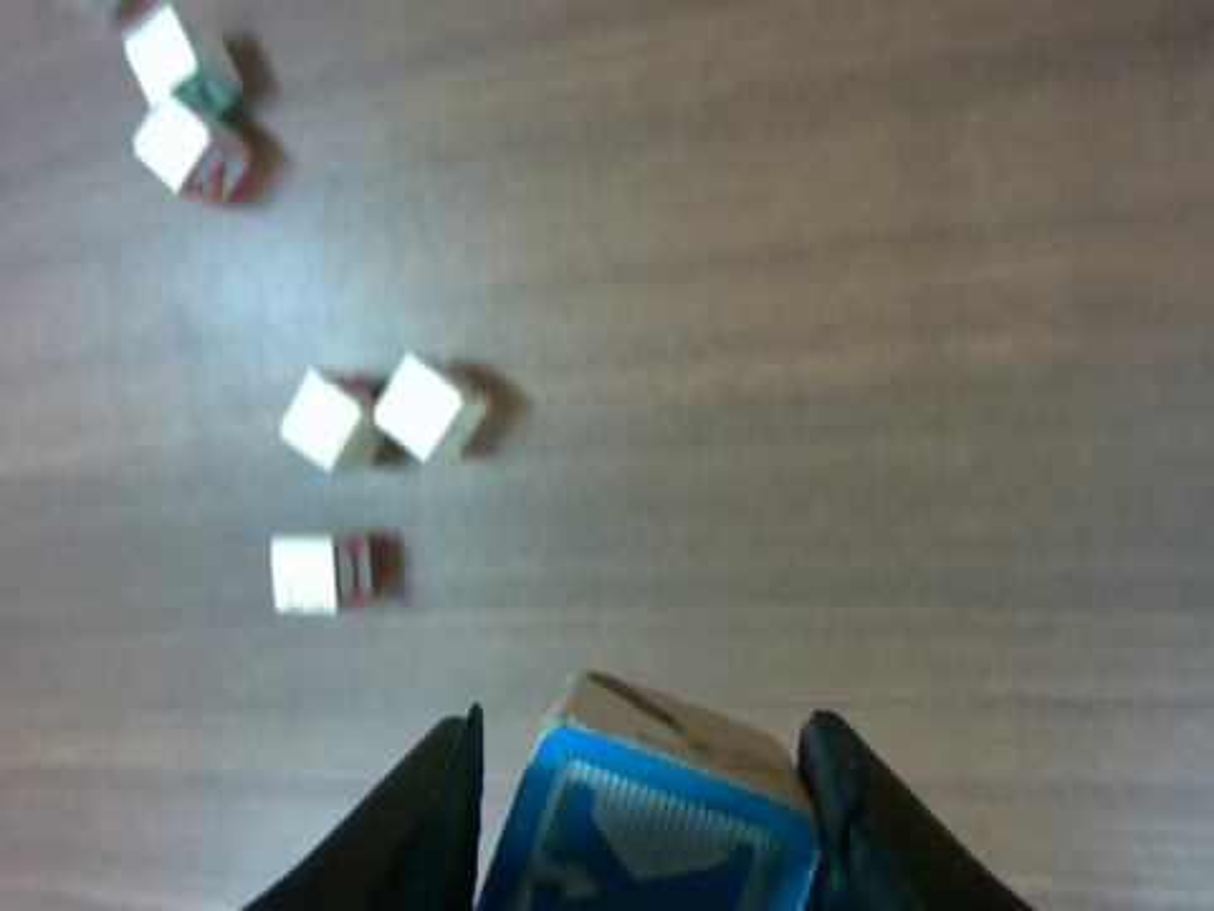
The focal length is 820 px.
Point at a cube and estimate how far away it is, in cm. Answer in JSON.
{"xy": [431, 408], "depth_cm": 32.4}
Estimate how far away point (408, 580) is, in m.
0.363
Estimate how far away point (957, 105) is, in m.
0.303
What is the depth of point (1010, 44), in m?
0.297
